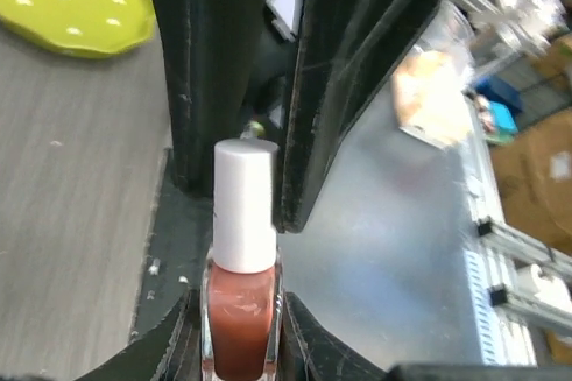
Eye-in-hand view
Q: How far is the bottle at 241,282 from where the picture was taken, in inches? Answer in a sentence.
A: The z-distance from the camera to the bottle at 241,282 is 4.3 inches.
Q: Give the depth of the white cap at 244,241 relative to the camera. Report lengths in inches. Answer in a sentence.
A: The depth of the white cap at 244,241 is 4.3 inches.
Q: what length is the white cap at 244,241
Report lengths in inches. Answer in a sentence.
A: From one end to the other, the white cap at 244,241 is roughly 1.3 inches.
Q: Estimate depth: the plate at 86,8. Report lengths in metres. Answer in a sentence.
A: The depth of the plate at 86,8 is 0.464 metres.
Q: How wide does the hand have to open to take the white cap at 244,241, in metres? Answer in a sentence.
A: The estimated width of the white cap at 244,241 is 0.014 metres.
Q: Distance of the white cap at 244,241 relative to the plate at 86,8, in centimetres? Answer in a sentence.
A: A straight line from the plate at 86,8 to the white cap at 244,241 would be 45.8 centimetres long.
